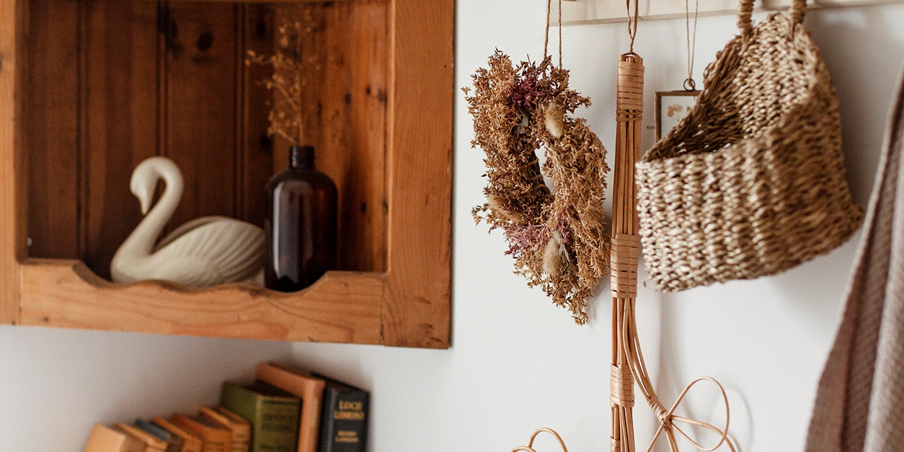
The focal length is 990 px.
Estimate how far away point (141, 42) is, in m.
1.20
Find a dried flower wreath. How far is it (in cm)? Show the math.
Position in the image: (519, 185)
Edges: (497, 50), (581, 323)
Apparent size = √((581 − 497)² + (323 − 50)²) = 286 px
Physical size ≈ 27.5 cm
Depth = focal length × physical size ÷ apparent size = 990 × 27.5 ÷ 286 = 95.2 cm
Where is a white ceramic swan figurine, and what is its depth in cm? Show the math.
Position in the image: (184, 243)
Edges: (132, 192), (259, 272)
Apparent size = √((259 − 132)² + (272 − 192)²) = 150 px
Physical size ≈ 17.2 cm
Depth = focal length × physical size ÷ apparent size = 990 × 17.2 ÷ 150 = 113.5 cm
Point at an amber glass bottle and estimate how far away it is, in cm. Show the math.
Position in the image: (300, 224)
Edges: (295, 289), (305, 146)
Apparent size = √((305 − 295)² + (289 − 146)²) = 143 px
Physical size ≈ 16.2 cm
Depth = focal length × physical size ÷ apparent size = 990 × 16.2 ÷ 143 = 112.2 cm
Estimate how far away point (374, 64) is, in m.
1.17
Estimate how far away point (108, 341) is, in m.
1.21
